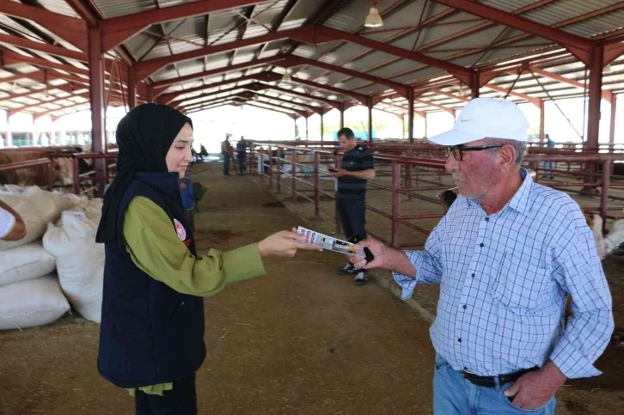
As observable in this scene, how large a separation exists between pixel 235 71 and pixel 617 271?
19059 millimetres

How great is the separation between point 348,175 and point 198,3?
19.7ft

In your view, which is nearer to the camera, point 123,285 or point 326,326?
point 123,285

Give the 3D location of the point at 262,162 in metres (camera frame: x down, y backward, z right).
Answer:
(-1.23, -14.09, -1.36)

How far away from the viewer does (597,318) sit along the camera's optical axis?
50.1 inches

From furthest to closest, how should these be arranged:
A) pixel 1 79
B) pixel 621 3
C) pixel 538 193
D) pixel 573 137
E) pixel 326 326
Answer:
1. pixel 573 137
2. pixel 1 79
3. pixel 621 3
4. pixel 326 326
5. pixel 538 193

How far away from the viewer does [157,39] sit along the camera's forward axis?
12250 millimetres

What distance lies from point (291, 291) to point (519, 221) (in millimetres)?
3460

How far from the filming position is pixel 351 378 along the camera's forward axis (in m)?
3.04

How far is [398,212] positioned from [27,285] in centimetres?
335

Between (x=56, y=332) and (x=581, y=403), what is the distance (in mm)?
3369

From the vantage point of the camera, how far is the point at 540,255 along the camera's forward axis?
135 centimetres

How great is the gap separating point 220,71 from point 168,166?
18.0 m

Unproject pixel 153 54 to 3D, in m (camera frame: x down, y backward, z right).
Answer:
(-4.08, -13.67, -4.23)

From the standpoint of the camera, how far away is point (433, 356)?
3.32 meters

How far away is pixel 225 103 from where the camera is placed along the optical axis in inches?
1404

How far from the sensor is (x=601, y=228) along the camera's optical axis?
4.64 m

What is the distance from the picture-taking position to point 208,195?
12023 mm

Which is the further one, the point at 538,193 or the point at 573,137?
the point at 573,137

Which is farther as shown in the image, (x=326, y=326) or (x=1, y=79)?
(x=1, y=79)

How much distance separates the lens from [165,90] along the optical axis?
71.7 ft

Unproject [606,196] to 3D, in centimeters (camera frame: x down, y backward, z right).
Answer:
(-11, -490, 281)

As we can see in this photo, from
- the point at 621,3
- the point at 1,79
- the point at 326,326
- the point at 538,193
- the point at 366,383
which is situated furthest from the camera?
the point at 1,79
